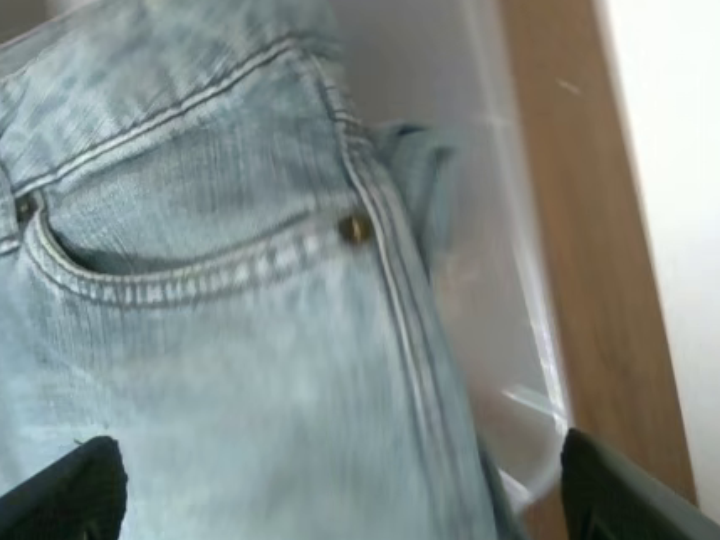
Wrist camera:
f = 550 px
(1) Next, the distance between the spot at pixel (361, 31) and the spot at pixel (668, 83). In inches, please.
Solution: about 9 inches
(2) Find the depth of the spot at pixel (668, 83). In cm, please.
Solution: about 38 centimeters
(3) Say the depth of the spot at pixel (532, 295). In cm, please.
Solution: about 41 centimeters
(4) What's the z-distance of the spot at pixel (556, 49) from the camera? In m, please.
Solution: about 0.38 meters
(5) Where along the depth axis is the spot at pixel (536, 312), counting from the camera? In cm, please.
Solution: about 41 centimeters
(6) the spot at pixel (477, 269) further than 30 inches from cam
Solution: nope
